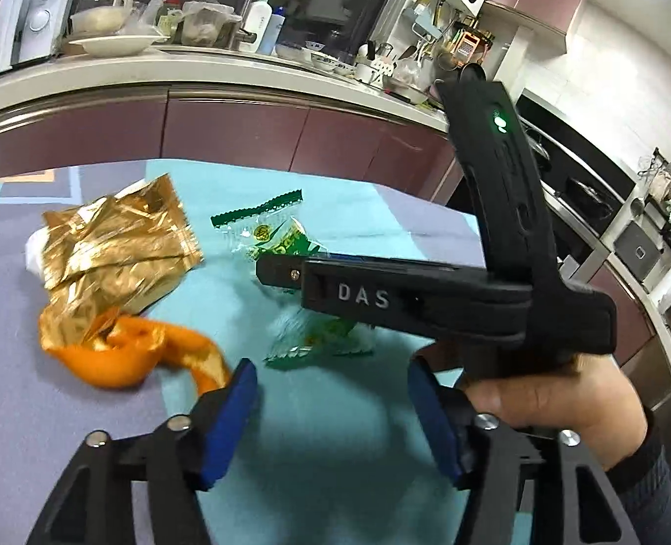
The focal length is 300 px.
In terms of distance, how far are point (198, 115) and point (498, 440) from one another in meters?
0.60

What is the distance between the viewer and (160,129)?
1.407 feet

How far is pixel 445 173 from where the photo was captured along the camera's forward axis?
1.49 m

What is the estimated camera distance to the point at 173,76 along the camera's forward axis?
1.231 feet

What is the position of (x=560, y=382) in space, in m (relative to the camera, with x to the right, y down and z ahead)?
(0.080, 0.038, 0.080)

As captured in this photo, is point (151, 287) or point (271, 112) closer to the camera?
point (151, 287)

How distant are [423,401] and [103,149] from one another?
1.840 feet

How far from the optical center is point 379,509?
0.11 meters

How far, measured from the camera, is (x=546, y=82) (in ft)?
4.22

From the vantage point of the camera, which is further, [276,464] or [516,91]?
[516,91]

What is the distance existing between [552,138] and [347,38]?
1.30m

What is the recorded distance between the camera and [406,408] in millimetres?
161

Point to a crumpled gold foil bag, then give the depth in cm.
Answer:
(117, 248), 12.6 cm

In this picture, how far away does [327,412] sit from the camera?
5.67 inches

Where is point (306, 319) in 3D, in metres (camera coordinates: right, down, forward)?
(-0.016, 0.026, 0.167)

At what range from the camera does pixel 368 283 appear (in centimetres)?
9.6

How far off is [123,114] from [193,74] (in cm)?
13.9

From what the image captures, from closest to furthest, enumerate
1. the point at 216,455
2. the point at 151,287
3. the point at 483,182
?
the point at 216,455
the point at 483,182
the point at 151,287
